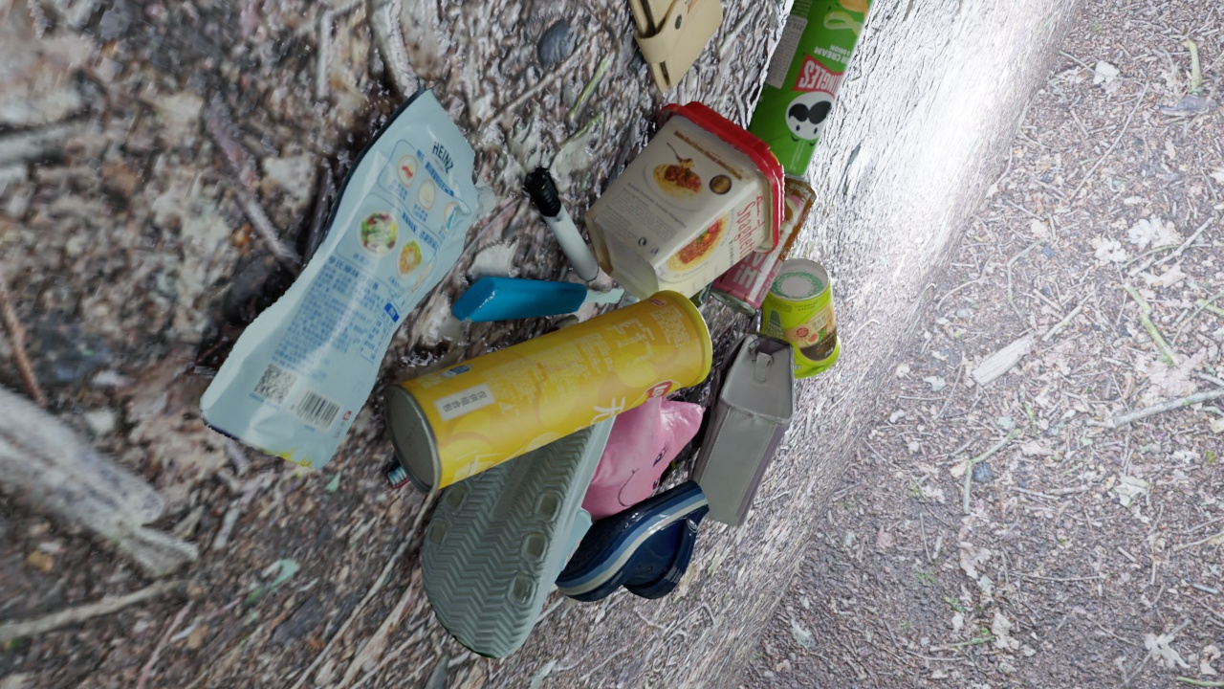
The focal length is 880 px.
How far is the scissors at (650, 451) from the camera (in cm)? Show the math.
Opposite edges: (682, 401), (594, 520)
True span parallel to the image plane ≈ 16.7 cm
Span in pixels = sqrt((682 - 594)^2 + (520 - 401)^2) = 148 px
Depth = focal length * true span / span in pixels = 880 * 16.7 / 148 = 99.3 cm
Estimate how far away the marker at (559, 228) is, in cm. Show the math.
Opposite edges: (531, 171), (591, 281)
True span parallel to the image plane ≈ 8.7 cm
Span in pixels = sqrt((591 - 531)^2 + (281 - 171)^2) = 125 px
Depth = focal length * true span / span in pixels = 880 * 8.7 / 125 = 61.2 cm
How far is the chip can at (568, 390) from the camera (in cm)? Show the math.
Opposite edges: (394, 444), (709, 332)
True span parallel to the image plane ≈ 21.7 cm
Span in pixels = sqrt((709 - 394)^2 + (444 - 332)^2) = 334 px
Depth = focal length * true span / span in pixels = 880 * 21.7 / 334 = 57.2 cm
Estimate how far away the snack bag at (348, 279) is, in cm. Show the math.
Opposite edges: (457, 127), (254, 448)
True span parallel to the image plane ≈ 19.5 cm
Span in pixels = sqrt((457 - 254)^2 + (448 - 127)^2) = 380 px
Depth = focal length * true span / span in pixels = 880 * 19.5 / 380 = 45.2 cm
